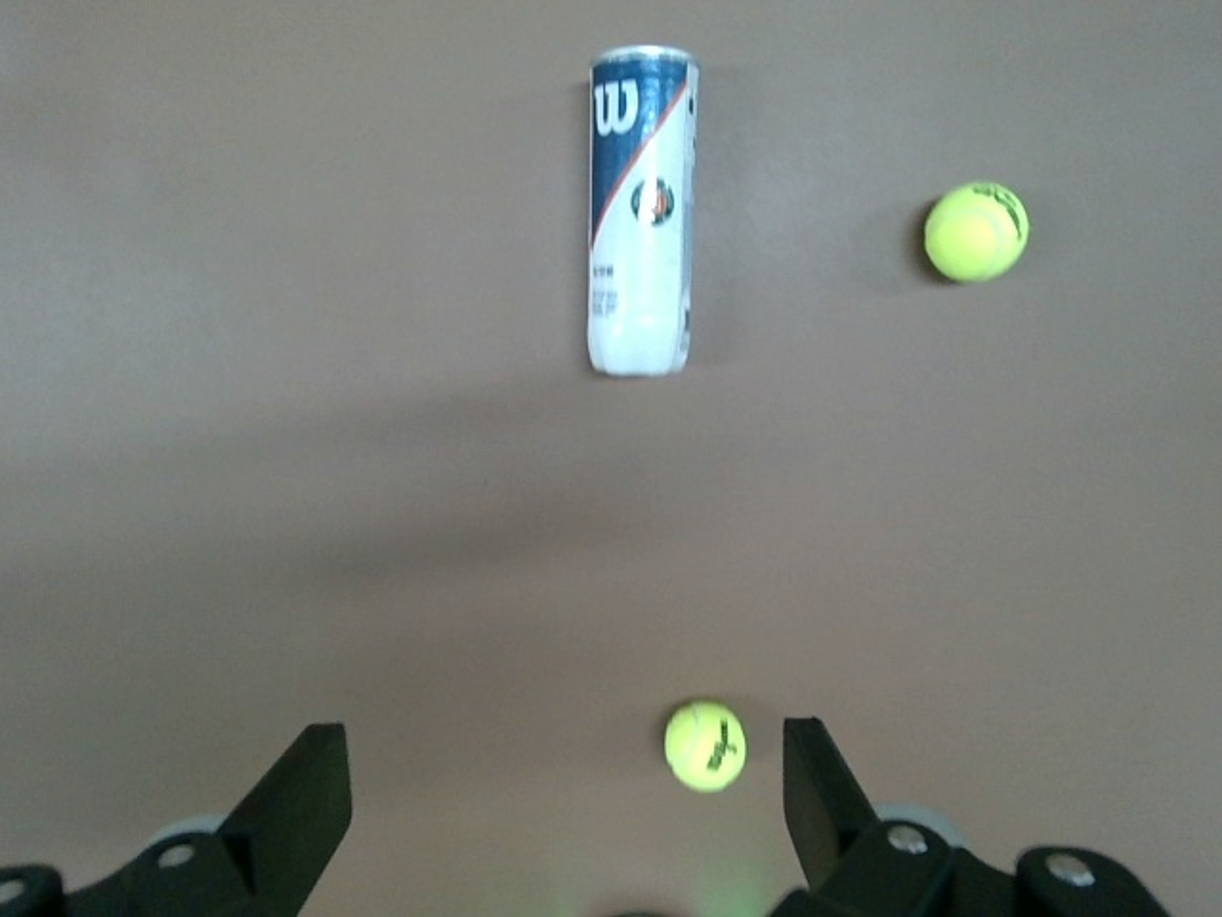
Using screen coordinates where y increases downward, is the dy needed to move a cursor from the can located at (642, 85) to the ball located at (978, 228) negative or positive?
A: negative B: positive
B

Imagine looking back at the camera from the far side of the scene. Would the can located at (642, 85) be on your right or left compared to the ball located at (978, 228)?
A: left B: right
B

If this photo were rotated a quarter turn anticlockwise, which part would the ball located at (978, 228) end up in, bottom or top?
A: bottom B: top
B

